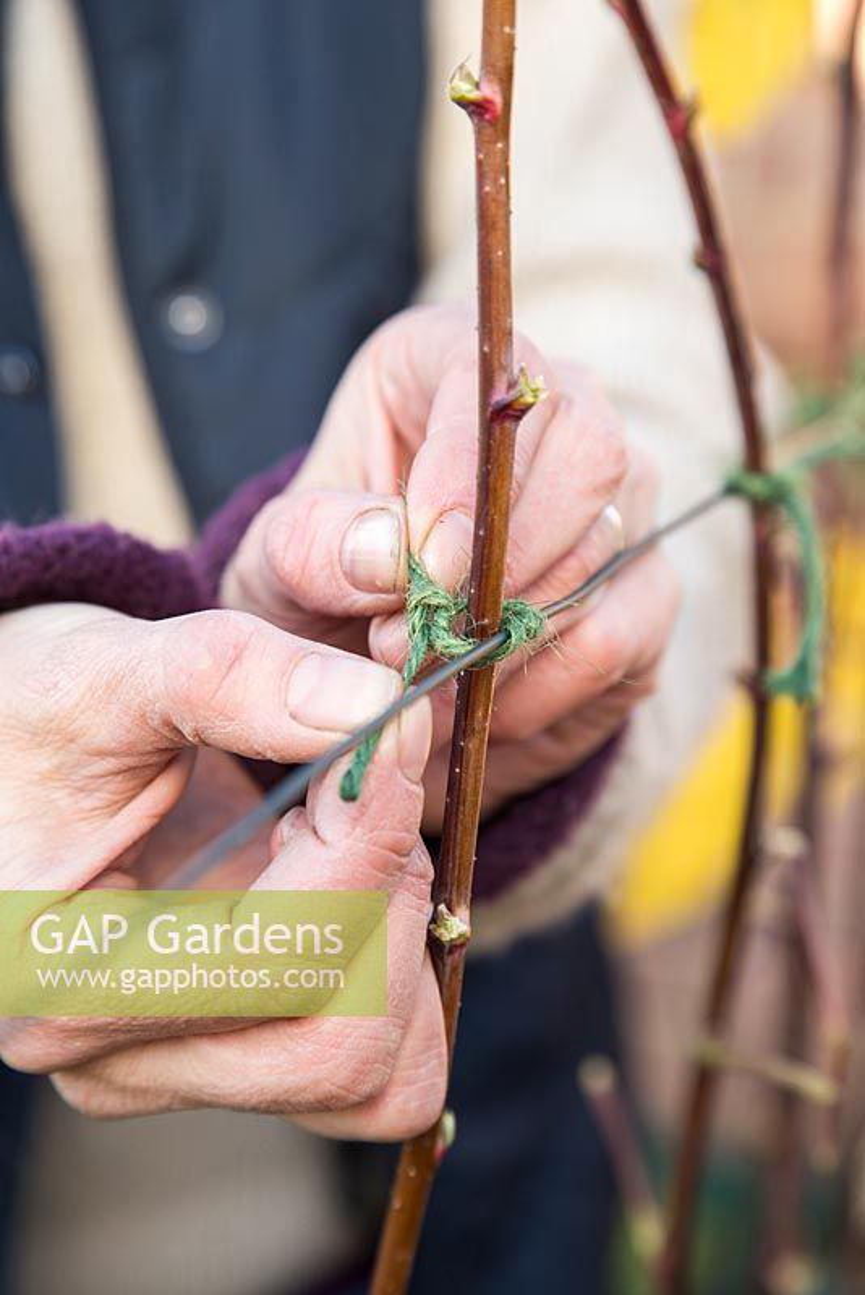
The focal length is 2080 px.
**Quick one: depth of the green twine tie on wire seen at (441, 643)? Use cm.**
36.9 centimeters.

